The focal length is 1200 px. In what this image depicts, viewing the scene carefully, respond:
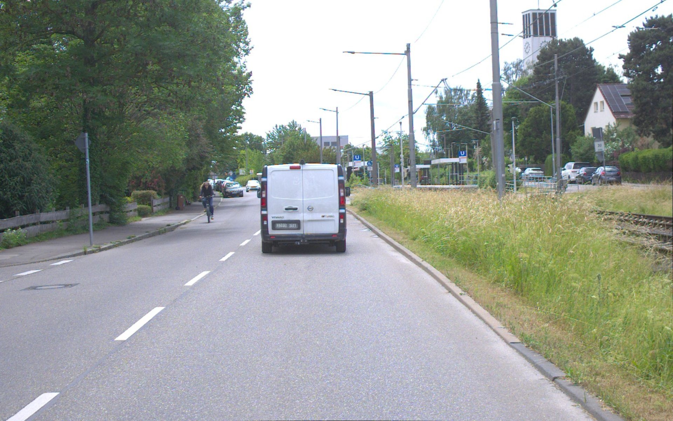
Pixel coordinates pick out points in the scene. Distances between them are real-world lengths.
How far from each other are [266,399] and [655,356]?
299 cm

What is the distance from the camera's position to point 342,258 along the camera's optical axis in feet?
78.1

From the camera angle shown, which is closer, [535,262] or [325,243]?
[535,262]

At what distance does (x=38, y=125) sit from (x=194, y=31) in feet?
22.1

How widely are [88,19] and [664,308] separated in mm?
30823

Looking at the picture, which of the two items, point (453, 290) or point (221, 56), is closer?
point (453, 290)

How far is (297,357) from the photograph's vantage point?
34.3ft

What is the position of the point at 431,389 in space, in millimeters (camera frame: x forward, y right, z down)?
(8903, 720, 1346)

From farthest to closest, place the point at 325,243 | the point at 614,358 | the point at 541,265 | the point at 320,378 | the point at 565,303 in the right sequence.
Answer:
the point at 325,243, the point at 541,265, the point at 565,303, the point at 614,358, the point at 320,378

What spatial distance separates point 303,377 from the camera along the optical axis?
9.38 m

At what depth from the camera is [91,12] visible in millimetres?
41795

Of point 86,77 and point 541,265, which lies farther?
point 86,77

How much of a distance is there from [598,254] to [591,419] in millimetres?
7725

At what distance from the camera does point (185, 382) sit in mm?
9142

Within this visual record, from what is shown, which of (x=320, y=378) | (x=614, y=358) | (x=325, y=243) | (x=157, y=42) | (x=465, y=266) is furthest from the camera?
(x=157, y=42)

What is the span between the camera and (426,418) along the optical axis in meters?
7.78

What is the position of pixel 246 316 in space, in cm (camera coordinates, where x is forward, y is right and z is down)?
(1357, -99, 124)

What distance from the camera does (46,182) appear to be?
37.0 metres

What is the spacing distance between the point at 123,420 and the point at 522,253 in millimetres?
8653

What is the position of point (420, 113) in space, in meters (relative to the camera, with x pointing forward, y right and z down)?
(68.20, 4.90, -5.22)

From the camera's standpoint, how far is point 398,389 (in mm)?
8854

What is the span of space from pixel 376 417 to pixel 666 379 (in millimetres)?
2363

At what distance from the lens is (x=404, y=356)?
1043 centimetres
